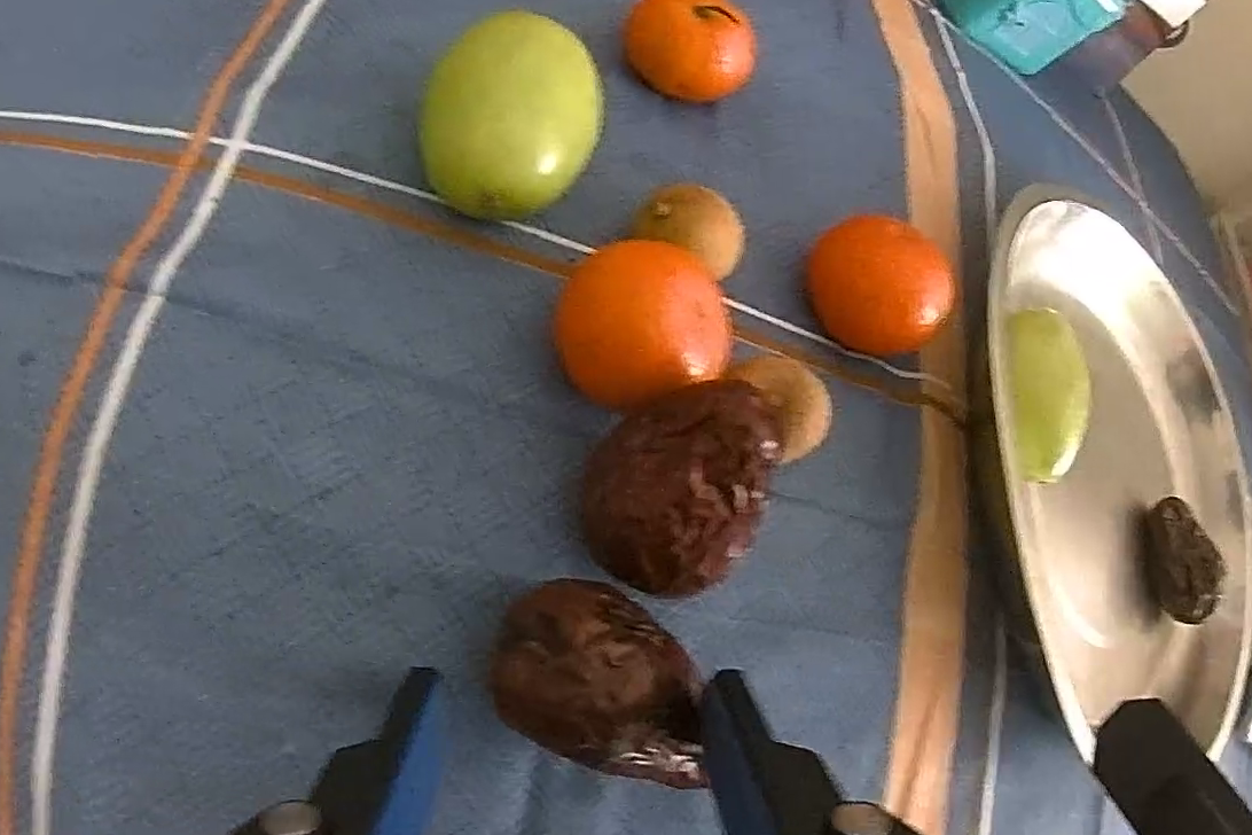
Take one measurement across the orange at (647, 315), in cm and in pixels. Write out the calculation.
Real size ≈ 3.5 cm
Edge pixels: (557, 348), (719, 290)
Apparent size = sqrt((719 - 557)^2 + (348 - 290)^2) = 172 px
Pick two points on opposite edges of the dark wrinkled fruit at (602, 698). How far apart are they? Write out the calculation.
Real size ≈ 3.0 cm
Edge pixels: (588, 765), (626, 596)
Apparent size = sqrt((626 - 588)^2 + (765 - 596)^2) = 173 px
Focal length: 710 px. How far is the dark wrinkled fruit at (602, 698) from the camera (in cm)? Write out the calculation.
Distance from the camera = focal length * real size / apparent size = 710 * 3.0 / 173 = 12.3 cm
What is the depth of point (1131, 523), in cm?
22.5
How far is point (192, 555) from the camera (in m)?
0.119
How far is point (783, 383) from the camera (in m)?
0.147
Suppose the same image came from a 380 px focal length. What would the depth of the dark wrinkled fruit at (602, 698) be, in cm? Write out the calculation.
Distance from the camera = focal length * real size / apparent size = 380 * 3.0 / 173 = 6.6 cm
